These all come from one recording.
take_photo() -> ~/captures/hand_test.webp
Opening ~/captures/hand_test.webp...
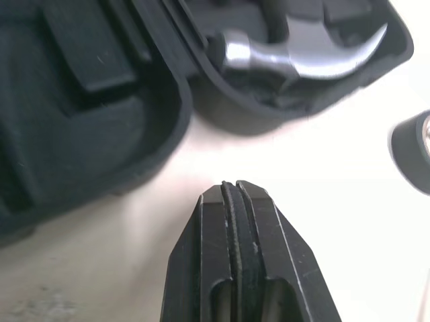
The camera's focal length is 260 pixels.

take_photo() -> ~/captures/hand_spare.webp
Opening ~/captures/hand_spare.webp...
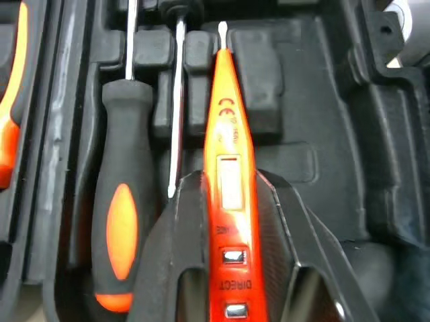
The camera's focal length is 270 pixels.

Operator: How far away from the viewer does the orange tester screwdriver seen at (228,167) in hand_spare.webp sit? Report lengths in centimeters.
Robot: 9.3
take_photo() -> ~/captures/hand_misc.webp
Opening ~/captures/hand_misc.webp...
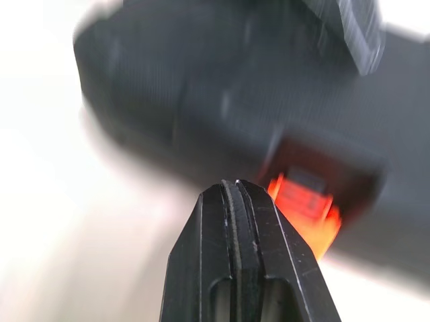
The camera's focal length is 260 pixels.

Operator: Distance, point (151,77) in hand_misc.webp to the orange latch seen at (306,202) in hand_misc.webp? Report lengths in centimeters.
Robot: 7.7
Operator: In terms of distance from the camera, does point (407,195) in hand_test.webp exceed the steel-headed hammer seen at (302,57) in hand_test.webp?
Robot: yes
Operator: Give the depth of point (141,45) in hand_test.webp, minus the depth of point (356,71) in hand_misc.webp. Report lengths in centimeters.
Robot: -2.4
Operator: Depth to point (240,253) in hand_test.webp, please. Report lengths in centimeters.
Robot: 6.0
